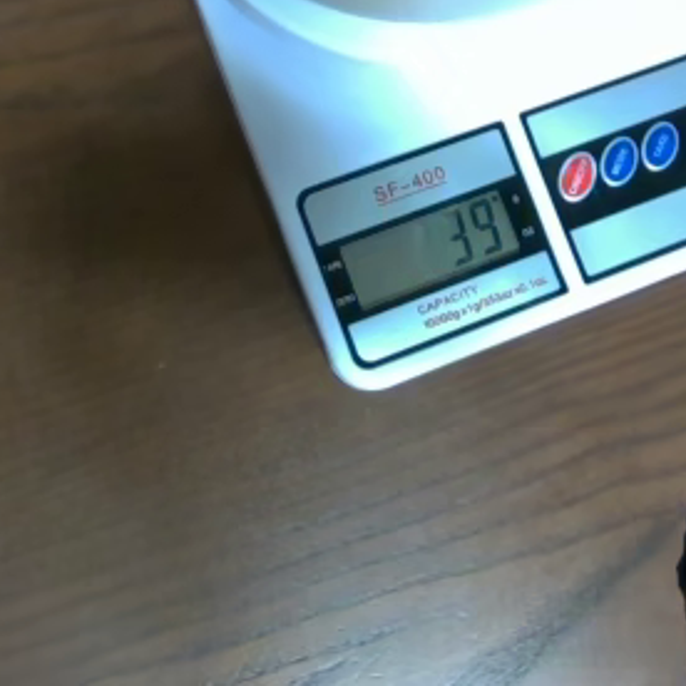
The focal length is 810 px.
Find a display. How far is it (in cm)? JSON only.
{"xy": [453, 239], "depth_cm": 24.0}
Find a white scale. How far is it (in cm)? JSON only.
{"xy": [513, 160], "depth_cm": 24.4}
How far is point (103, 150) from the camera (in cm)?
25.9
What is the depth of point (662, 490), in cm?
24.3
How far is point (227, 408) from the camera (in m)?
0.242
